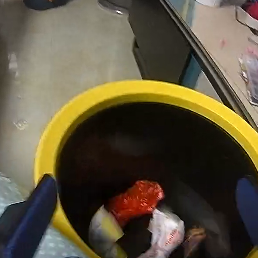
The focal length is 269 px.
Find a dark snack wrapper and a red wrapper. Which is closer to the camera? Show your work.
Dark snack wrapper: at (196, 238), depth: about 38.8 cm
Red wrapper: at (136, 199), depth: about 42.9 cm
Depths: 38.8 < 42.9
Closer: dark snack wrapper
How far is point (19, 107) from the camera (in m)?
0.93
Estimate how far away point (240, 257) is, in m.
0.24
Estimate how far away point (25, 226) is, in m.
0.08
